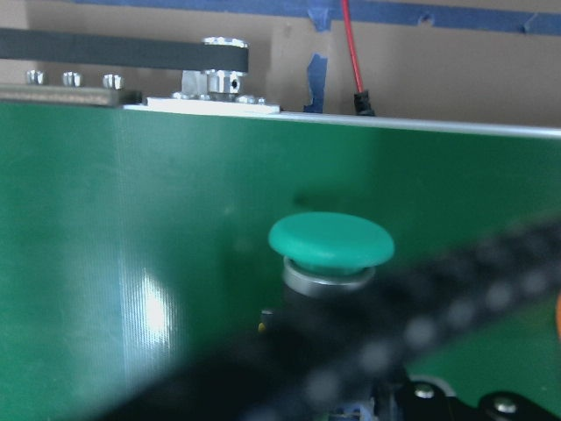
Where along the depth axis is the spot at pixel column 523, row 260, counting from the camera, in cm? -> ~12.6 cm.
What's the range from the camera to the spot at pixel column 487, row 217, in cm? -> ~15.3 cm.
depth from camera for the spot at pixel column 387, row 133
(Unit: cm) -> ~14.5 cm.
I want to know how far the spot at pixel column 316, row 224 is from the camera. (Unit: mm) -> ~139 mm.
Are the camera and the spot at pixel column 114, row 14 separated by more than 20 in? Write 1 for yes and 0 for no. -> 0
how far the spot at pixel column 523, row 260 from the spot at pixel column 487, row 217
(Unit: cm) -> ~3.0 cm.
